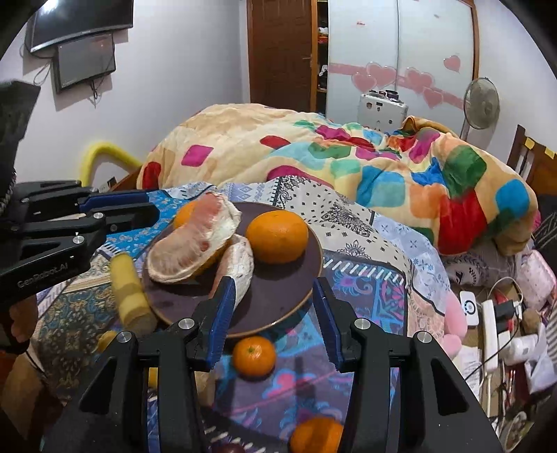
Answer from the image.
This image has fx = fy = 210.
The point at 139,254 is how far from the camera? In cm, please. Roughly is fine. 25 centimeters
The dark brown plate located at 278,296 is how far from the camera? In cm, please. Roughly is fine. 19 centimeters
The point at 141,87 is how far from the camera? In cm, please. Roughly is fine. 103 centimeters
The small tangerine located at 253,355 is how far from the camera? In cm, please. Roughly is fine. 14 centimeters
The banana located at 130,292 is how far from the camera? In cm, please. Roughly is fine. 17 centimeters
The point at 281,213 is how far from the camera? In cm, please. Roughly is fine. 21 centimeters
